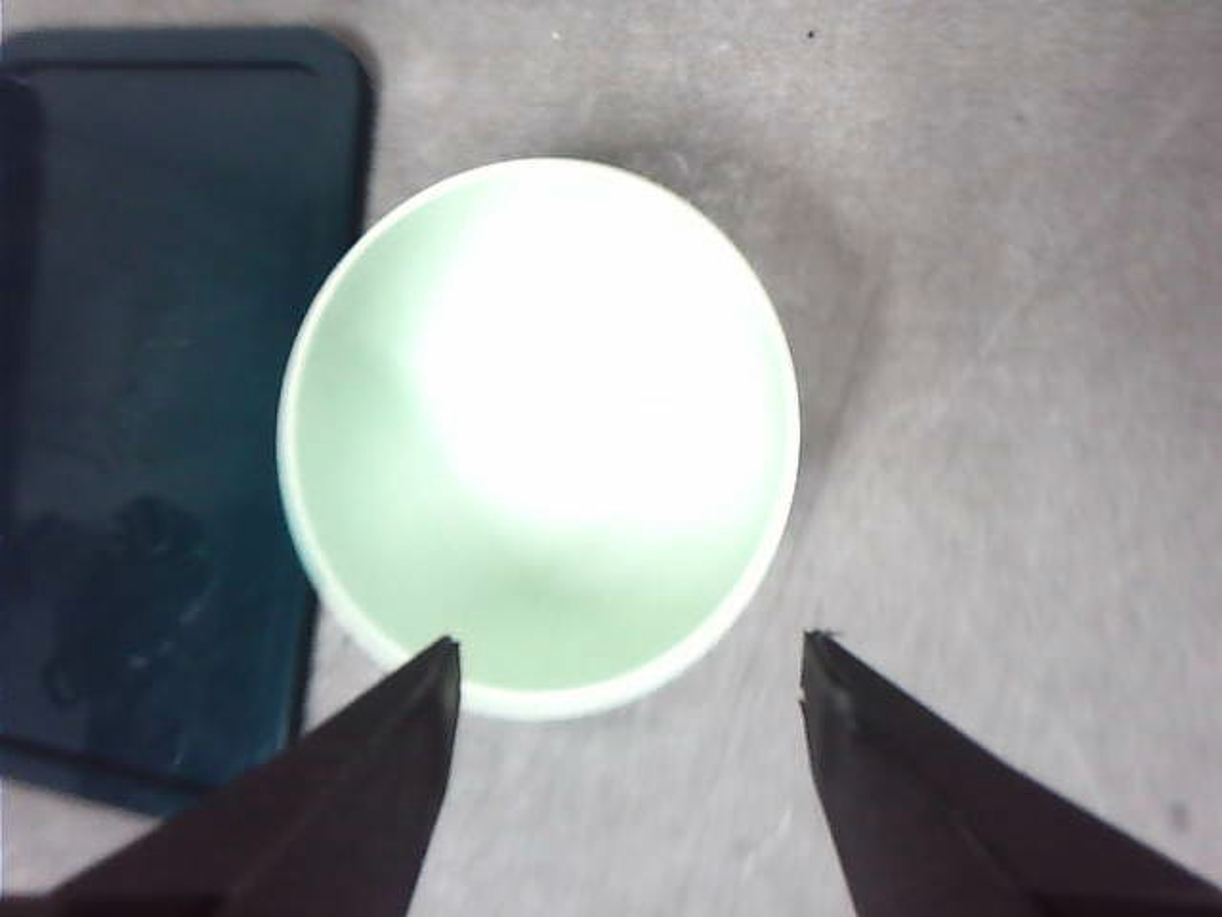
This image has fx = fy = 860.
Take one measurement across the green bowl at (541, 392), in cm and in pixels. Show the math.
Actual size ≈ 13.8 cm
Opposite edges: (310, 312), (770, 558)
Size in pixels = √((770 − 310)² + (558 − 312)²) = 522 px
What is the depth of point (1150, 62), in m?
0.235
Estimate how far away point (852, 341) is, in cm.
25.2
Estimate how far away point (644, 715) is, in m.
0.266
